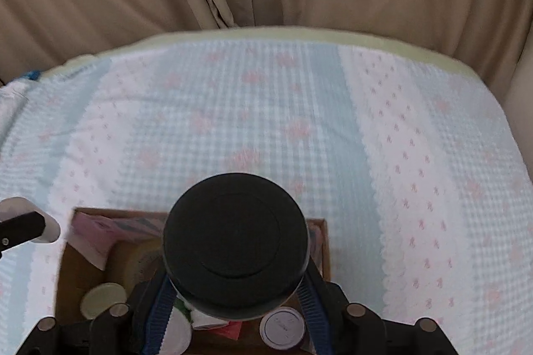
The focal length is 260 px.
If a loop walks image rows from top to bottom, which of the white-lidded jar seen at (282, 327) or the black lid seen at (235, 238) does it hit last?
the white-lidded jar
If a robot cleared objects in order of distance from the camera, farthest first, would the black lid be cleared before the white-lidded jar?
no
